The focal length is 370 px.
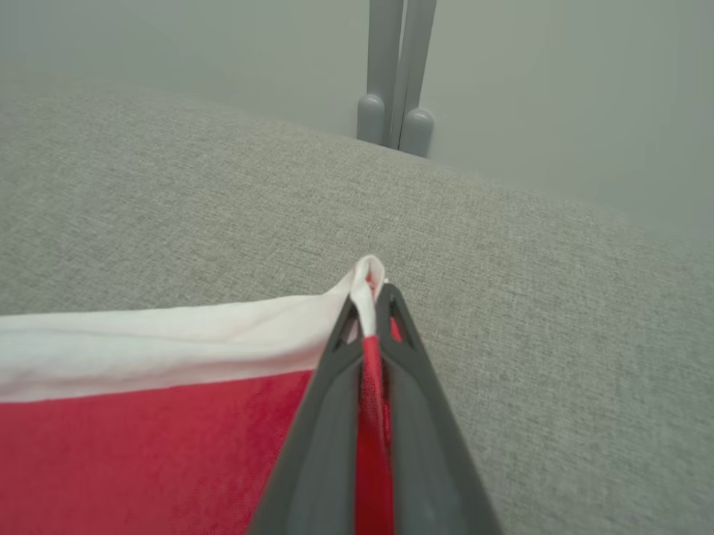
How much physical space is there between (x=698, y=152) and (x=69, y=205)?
0.573 m

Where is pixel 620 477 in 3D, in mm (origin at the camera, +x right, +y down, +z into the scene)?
(83, 66, 112)

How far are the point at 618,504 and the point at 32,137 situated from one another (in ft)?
1.033

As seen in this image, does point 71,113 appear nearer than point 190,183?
No

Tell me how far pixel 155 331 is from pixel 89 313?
0.028 meters

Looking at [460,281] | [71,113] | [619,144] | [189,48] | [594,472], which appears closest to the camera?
[594,472]

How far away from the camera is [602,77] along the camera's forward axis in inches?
14.72

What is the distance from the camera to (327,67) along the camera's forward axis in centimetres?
48.4

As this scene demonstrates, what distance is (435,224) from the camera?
178 mm

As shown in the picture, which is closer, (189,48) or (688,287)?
(688,287)

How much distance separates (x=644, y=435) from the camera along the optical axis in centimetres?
12.1

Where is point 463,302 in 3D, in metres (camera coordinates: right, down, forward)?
(0.043, 0.015, 0.149)

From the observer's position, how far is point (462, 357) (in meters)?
0.134

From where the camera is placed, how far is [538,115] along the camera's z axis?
42.7 centimetres

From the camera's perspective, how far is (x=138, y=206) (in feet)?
0.559

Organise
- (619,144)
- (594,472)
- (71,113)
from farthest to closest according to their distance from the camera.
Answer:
1. (619,144)
2. (71,113)
3. (594,472)

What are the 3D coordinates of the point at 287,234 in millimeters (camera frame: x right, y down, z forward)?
(-31, -15, 165)

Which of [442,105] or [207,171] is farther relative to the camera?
[442,105]

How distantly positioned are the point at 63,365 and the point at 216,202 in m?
0.091

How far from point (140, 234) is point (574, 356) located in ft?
0.607

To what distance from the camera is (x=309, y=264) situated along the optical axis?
0.155 meters

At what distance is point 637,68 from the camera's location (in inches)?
14.05

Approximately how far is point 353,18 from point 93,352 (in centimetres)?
45.4
